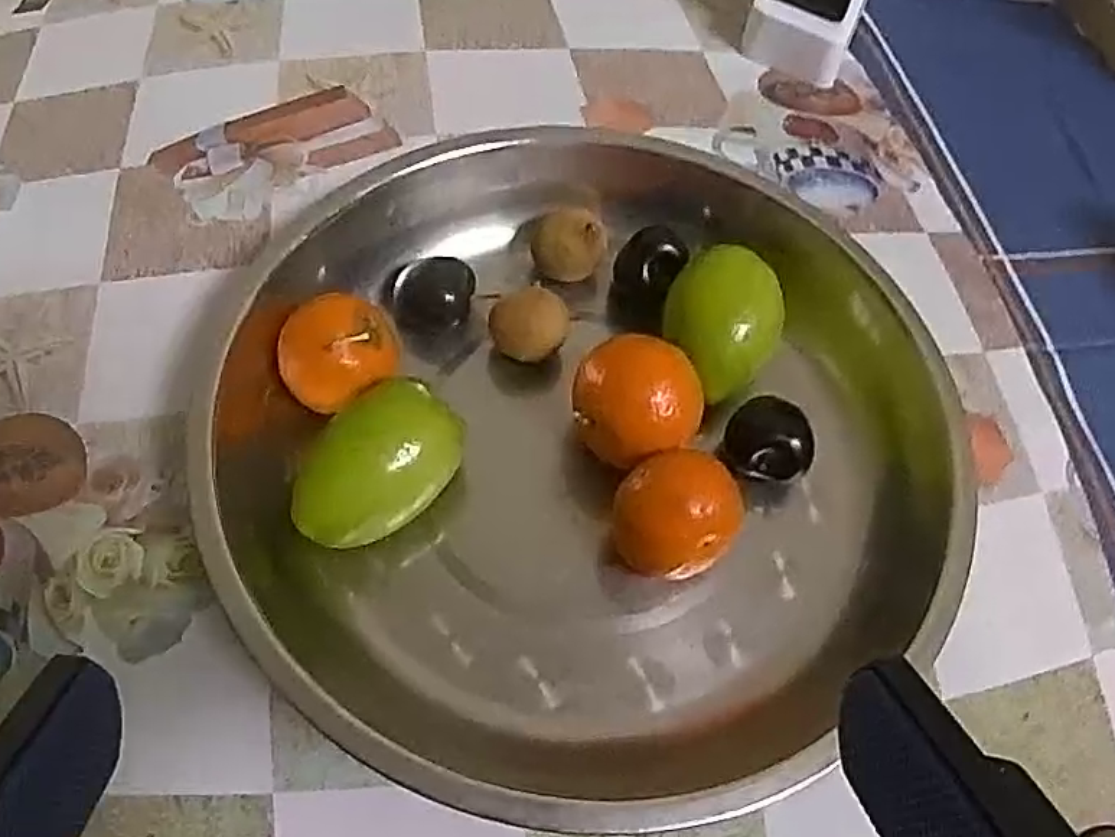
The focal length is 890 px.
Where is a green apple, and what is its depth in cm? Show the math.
Location: (385, 455)
Edges: (306, 536), (442, 399)
Size in pixels = √((442 - 306)² + (536 - 399)²) = 193 px
Real size ≈ 5.4 cm
Distance from the camera = focal length · real size / size in pixels = 890 · 5.4 / 193 = 24.9 cm
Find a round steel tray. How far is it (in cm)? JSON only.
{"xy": [481, 657], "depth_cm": 24.0}
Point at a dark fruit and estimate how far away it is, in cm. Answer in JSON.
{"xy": [769, 442], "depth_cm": 25.4}
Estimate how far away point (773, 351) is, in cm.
27.1
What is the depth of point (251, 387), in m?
0.259
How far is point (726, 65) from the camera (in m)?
0.381
